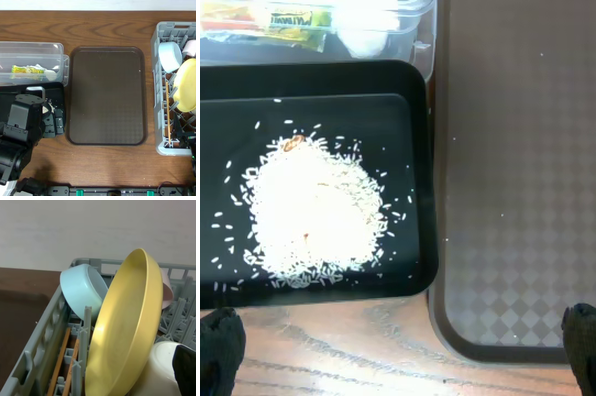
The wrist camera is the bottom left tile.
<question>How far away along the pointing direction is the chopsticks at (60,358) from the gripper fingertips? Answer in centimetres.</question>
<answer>14.0</answer>
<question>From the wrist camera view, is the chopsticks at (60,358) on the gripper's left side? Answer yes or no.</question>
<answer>Yes</answer>
